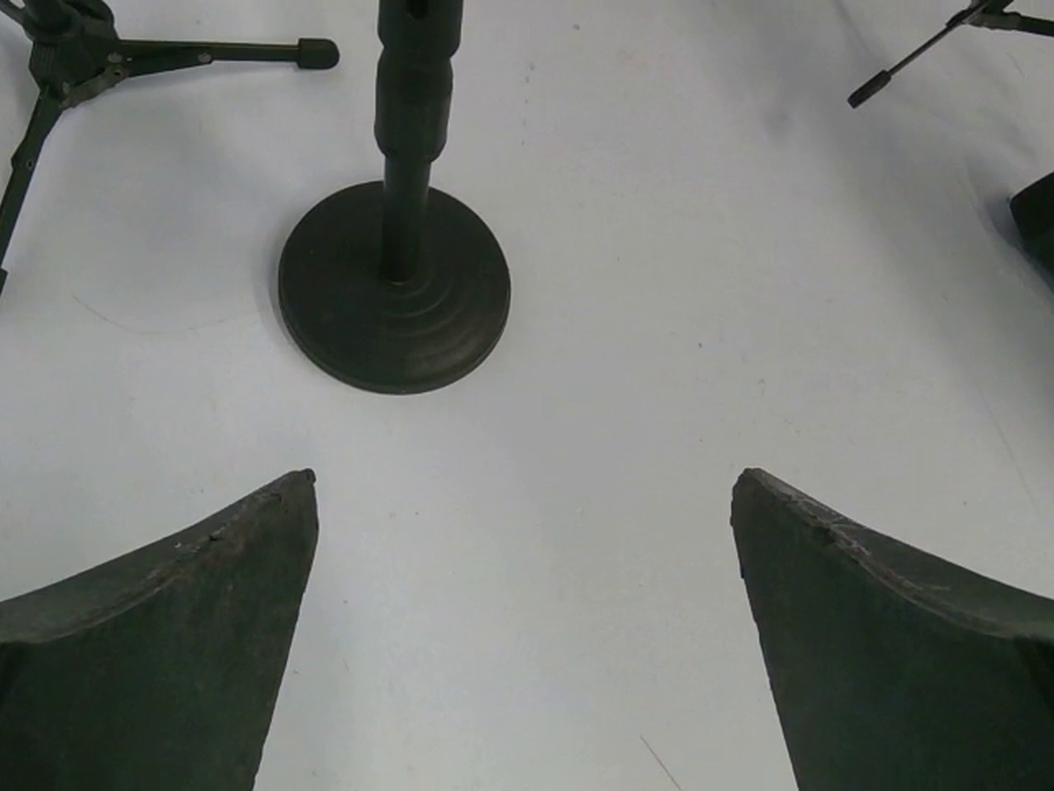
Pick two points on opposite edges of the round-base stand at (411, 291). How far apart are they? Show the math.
Actual size ≈ 10.8 cm
Endpoints: (278, 273), (508, 305)
Size in the image = √((508 − 278)² + (305 − 273)²) = 232 px
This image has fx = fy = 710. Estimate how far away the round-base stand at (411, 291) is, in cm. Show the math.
Distance = focal length × actual size ÷ size in the image = 710 × 10.8 ÷ 232 = 33.1 cm
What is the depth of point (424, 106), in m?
0.221
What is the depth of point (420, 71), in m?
0.209
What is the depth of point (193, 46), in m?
0.349
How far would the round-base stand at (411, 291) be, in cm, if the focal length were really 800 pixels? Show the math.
Distance = focal length × actual size ÷ size in the image = 800 × 10.8 ÷ 232 = 37.2 cm
